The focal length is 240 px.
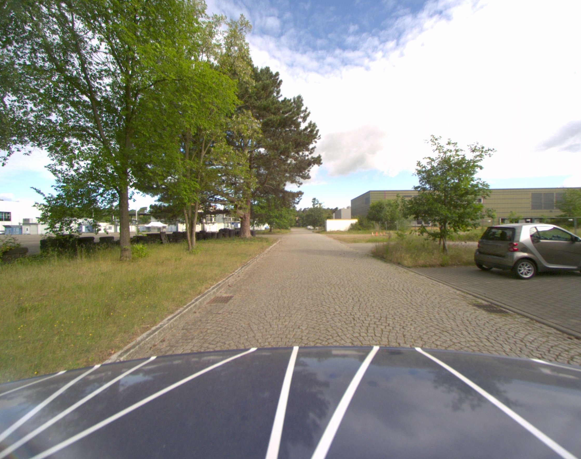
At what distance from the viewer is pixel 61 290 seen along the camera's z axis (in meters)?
5.35

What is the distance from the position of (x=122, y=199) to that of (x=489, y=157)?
1403cm

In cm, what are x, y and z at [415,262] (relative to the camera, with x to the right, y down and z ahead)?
(521, 138, 970)

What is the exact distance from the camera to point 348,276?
25.6ft

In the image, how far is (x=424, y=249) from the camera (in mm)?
12353

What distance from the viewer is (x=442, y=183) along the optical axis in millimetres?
9505

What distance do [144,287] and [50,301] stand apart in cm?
153

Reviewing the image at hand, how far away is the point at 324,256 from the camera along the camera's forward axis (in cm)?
1285

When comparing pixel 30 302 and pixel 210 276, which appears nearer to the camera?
pixel 30 302

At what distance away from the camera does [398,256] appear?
10307 millimetres

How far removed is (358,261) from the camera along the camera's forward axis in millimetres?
11151

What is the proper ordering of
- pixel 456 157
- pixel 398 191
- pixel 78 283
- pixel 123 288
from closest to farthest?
pixel 123 288
pixel 78 283
pixel 456 157
pixel 398 191

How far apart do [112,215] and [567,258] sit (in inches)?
576

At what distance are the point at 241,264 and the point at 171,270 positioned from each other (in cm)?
257

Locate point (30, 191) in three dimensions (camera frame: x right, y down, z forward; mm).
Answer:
(-10189, -1505, 9625)

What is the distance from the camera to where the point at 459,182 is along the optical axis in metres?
10.2

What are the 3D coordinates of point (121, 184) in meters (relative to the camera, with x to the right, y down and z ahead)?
(-5.68, -1.51, 8.20)

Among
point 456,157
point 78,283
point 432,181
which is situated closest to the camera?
point 78,283

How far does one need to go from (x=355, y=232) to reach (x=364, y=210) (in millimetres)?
26584

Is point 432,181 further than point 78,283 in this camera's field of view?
Yes

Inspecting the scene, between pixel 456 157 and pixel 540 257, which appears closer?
pixel 540 257

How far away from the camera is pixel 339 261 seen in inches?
438

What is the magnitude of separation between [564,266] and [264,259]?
35.6ft
